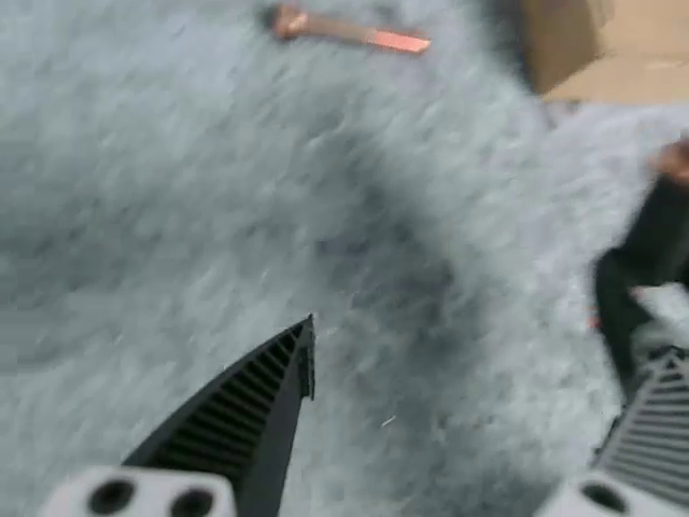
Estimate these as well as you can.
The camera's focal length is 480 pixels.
Depth ordering question: the point at [106, 191] in front of the point at [621, 248] relative to the camera? Answer yes or no.
=> No.
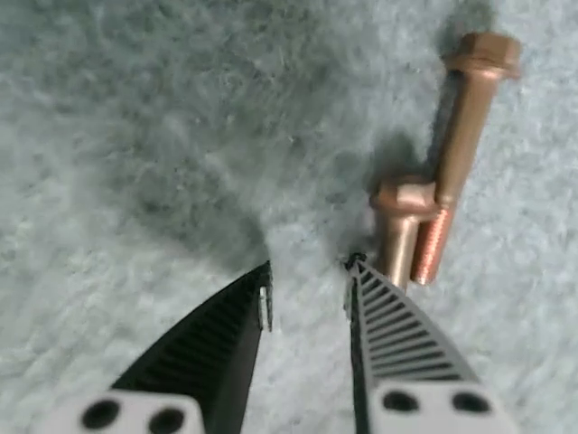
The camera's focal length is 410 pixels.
Depth ordering question: the point at [11, 192] in front of the point at [345, 224] relative to the camera? Answer yes or no.
=> Yes.
